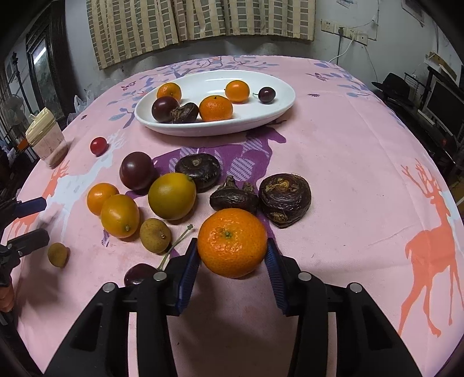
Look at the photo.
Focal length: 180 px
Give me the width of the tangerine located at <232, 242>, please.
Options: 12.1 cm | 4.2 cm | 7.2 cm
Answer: 4.2 cm
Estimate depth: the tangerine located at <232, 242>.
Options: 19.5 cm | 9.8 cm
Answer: 9.8 cm
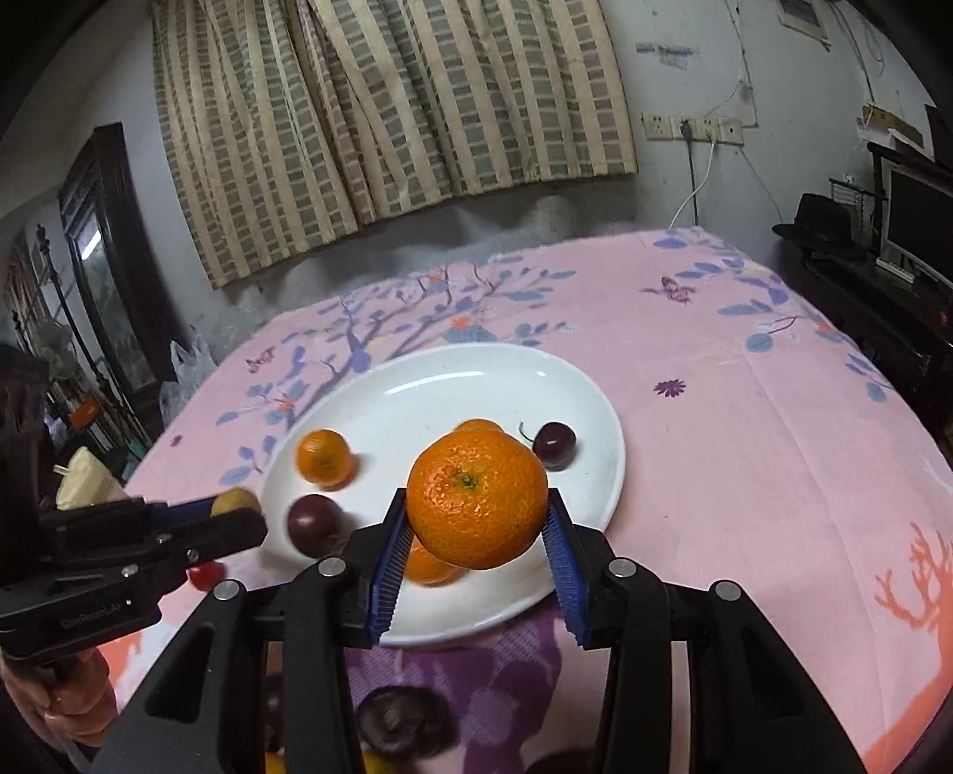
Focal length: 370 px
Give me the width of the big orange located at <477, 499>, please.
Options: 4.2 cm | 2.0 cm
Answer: 4.2 cm
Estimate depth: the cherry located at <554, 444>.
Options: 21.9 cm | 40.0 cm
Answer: 21.9 cm
